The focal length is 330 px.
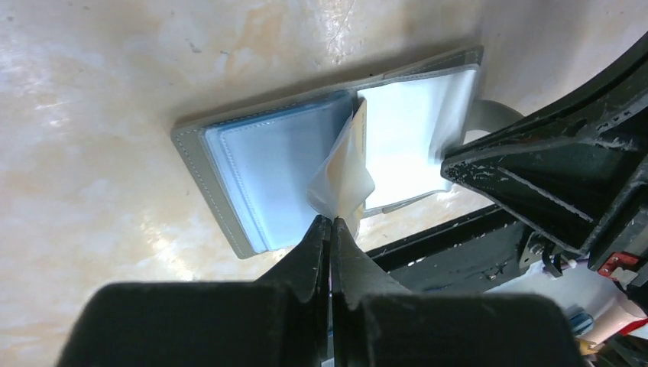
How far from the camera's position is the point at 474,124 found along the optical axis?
0.21 m

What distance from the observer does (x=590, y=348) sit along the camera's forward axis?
0.69 m

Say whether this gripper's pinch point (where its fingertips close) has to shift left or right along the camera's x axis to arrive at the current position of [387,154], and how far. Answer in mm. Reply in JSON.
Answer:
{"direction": "right", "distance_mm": 34}

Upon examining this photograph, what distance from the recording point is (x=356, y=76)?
6.47 inches

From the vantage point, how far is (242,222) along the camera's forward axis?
188 millimetres

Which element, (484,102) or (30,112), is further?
(484,102)

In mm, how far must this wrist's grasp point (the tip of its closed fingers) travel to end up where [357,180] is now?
25

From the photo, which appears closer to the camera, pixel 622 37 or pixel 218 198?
pixel 218 198

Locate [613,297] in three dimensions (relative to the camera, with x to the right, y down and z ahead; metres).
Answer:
(0.535, 0.214, 0.616)

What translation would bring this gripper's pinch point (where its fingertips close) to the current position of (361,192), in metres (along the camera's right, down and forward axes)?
(0.015, -0.015, 0.009)

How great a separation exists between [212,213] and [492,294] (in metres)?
0.17

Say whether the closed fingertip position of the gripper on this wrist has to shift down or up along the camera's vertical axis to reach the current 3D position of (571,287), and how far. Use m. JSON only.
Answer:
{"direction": "down", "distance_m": 0.139}

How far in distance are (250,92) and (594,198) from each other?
15.9 cm

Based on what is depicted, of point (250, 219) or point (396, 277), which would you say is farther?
point (396, 277)

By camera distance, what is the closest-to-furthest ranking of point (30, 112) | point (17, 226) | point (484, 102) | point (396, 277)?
point (30, 112) < point (17, 226) < point (484, 102) < point (396, 277)

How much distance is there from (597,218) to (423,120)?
90 mm

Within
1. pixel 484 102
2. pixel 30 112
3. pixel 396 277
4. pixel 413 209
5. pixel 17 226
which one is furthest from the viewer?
pixel 396 277

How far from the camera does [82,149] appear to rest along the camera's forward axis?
0.14m

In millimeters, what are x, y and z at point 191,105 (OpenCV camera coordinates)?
(-61, -35, 146)

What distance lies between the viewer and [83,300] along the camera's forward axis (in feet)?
0.64

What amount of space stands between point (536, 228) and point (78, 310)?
0.872 feet

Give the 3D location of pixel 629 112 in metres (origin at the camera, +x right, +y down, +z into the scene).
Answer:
(0.096, -0.023, 0.105)

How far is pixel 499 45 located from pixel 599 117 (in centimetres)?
8.6

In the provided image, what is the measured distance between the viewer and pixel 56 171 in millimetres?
144

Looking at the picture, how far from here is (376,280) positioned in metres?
0.08

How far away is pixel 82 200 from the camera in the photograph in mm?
156

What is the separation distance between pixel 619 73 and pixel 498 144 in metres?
0.05
